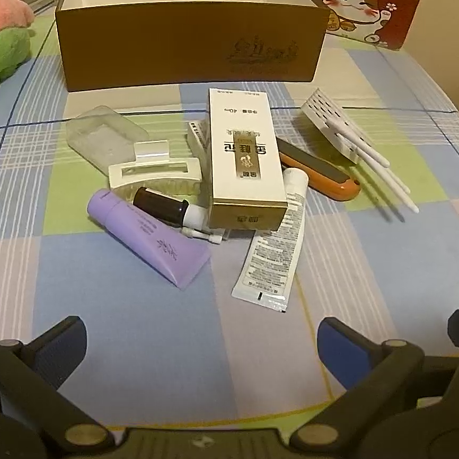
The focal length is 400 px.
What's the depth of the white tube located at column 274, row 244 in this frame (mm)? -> ~335 mm
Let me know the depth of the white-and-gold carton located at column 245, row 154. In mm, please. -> ~323 mm
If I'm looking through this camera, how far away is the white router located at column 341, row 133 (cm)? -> ~37 cm
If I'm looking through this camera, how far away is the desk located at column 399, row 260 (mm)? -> ~342 mm
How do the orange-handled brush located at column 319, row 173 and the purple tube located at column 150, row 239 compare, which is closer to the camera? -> the purple tube
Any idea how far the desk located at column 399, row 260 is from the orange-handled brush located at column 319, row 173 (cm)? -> ~12 cm
